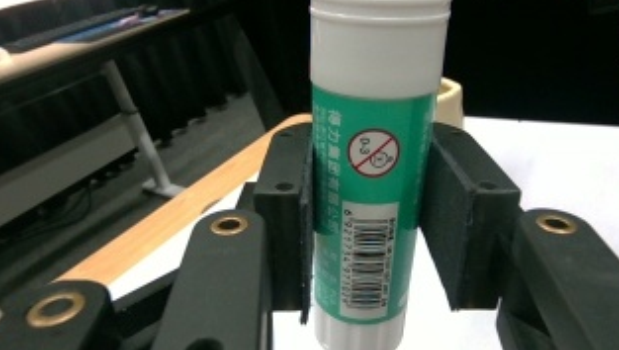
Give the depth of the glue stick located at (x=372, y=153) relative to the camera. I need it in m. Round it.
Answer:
Roughly 0.09 m
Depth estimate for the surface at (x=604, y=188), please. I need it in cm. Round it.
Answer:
Roughly 36 cm
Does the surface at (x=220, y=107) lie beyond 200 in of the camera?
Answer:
No
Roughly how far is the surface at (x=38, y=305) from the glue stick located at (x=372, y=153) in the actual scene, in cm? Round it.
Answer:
Roughly 6 cm
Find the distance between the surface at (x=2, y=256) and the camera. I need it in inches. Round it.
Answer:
Roughly 73 in
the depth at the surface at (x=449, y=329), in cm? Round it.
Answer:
Roughly 28 cm
